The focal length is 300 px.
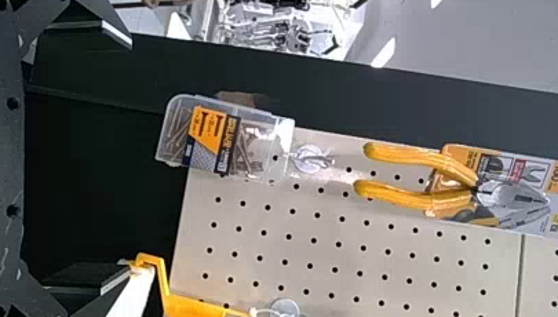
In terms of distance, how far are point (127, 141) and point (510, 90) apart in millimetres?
484

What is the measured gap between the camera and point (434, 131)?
0.371 m

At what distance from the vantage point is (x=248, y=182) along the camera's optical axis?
1.150 feet

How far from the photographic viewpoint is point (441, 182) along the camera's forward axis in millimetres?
268

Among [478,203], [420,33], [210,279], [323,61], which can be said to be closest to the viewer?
[478,203]

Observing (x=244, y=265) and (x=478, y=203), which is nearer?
(x=478, y=203)

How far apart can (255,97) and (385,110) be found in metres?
0.161

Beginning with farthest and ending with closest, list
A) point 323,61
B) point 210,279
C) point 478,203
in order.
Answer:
point 323,61, point 210,279, point 478,203

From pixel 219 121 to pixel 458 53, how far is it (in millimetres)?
1428

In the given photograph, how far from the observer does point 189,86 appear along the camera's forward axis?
365 millimetres

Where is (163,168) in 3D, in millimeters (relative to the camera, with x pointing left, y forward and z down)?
(138, 354, 12)

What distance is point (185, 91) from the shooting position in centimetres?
36.3

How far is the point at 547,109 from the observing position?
14.89 inches

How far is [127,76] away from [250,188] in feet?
0.677

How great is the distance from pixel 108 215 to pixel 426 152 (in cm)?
34.9

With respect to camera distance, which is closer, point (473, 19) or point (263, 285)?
point (263, 285)

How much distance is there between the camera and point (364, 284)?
0.344 meters

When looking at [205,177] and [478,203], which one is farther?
[205,177]

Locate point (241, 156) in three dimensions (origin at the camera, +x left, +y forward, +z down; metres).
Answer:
(0.035, 0.276, -0.002)

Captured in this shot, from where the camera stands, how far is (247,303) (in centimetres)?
33.8

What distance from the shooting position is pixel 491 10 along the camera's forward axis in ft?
4.483

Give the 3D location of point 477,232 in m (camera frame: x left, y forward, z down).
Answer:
(-0.234, 0.353, 0.087)

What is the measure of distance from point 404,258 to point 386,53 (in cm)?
119.2
